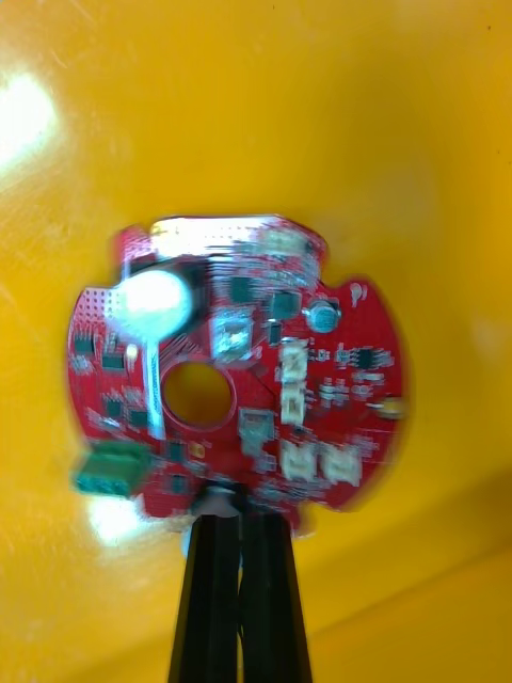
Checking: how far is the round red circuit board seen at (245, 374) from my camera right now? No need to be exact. 0.11 m
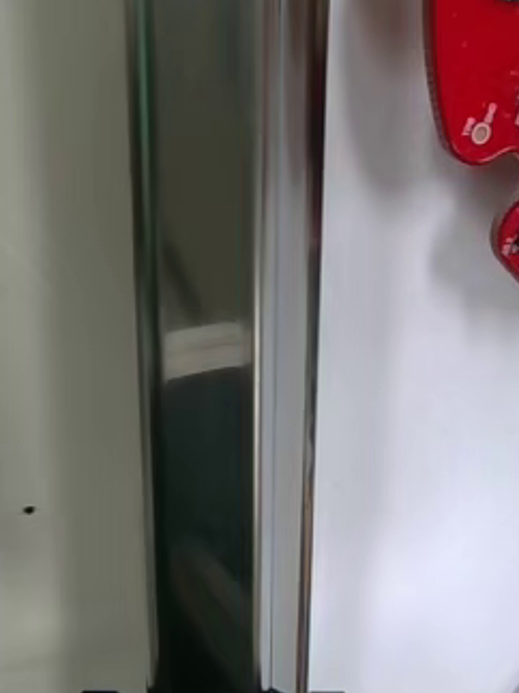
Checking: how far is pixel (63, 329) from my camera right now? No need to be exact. 0.11 m
